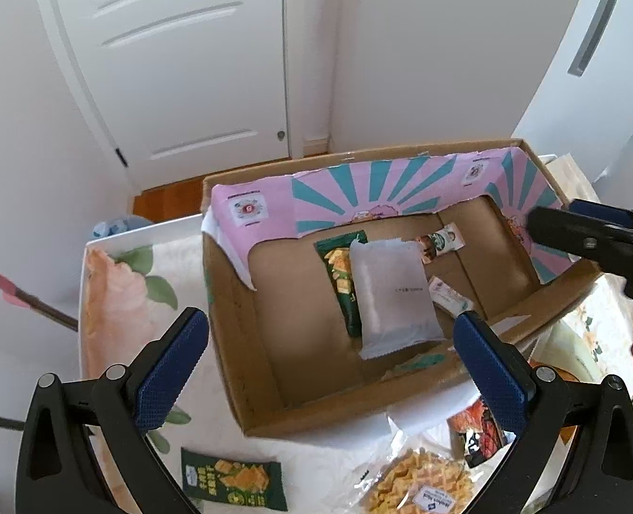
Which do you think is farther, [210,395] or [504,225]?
[504,225]

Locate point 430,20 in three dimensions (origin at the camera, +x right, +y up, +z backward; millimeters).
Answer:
(203, 425, -368)

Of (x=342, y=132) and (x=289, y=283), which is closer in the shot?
(x=289, y=283)

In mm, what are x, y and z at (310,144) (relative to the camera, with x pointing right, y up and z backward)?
(-29, 508, -1252)

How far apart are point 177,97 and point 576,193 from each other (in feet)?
3.72

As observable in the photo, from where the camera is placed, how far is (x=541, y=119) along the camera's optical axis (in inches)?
11.07

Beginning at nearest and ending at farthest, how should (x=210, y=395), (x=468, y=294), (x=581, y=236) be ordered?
(x=581, y=236) → (x=210, y=395) → (x=468, y=294)

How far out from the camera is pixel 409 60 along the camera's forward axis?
487 mm

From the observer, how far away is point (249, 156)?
3.976ft

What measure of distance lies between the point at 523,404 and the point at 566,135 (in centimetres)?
52.9

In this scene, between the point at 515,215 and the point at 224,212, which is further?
the point at 515,215

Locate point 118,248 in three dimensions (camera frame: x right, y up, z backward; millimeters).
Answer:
(-208, 3, -254)

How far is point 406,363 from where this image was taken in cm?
21.2

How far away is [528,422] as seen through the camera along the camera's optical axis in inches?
1.86

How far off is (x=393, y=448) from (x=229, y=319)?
17.3cm

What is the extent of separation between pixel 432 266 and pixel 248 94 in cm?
95.9

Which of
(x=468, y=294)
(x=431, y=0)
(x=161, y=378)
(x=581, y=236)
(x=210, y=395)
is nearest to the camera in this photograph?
(x=161, y=378)

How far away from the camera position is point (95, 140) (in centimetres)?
80.8

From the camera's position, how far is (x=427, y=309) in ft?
0.74

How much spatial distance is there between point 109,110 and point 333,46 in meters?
0.85

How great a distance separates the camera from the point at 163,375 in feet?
0.24

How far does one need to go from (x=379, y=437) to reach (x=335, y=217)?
184mm

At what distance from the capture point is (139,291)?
0.25m
